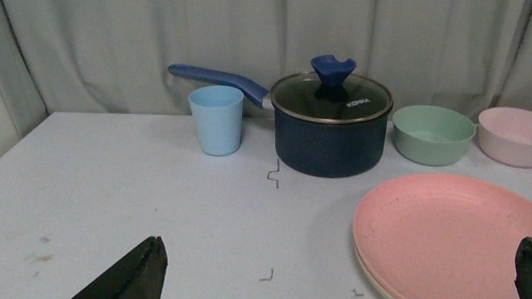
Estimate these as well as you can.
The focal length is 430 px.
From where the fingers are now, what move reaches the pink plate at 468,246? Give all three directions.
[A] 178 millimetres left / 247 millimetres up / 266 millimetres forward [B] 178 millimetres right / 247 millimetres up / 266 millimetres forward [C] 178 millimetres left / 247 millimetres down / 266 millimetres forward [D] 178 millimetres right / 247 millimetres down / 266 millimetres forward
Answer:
[D]
